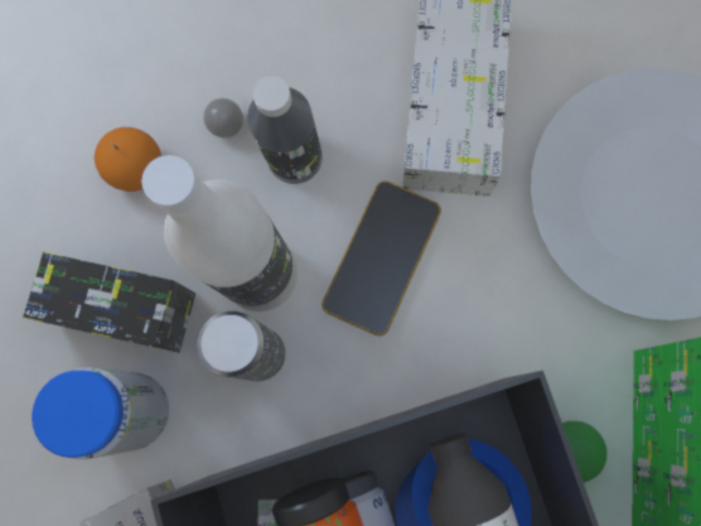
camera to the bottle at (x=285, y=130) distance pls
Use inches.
about 23.9 inches

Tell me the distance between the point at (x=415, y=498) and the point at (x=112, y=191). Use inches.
about 16.9 inches

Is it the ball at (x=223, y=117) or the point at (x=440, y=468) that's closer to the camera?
the point at (x=440, y=468)

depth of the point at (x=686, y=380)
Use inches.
about 21.5 inches

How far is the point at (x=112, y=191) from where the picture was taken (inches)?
about 28.8 inches

